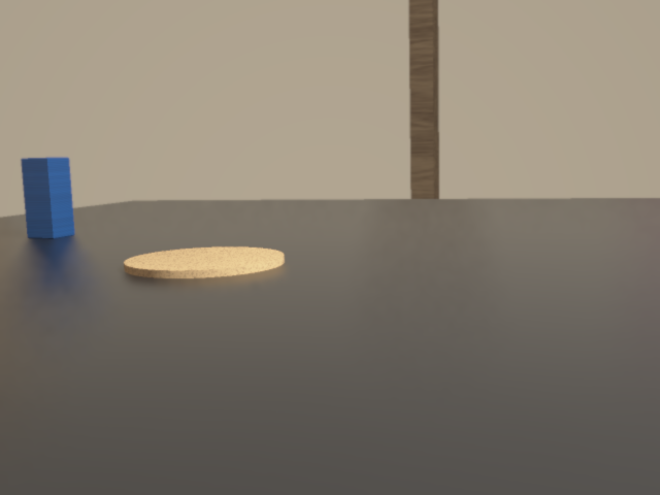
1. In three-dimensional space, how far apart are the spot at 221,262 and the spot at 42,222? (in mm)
about 235 mm
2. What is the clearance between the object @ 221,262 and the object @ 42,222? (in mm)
about 160 mm
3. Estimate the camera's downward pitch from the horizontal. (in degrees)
about 8°
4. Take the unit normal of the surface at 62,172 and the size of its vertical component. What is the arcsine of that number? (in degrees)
about 0°
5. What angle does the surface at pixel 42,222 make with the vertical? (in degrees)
about 0°
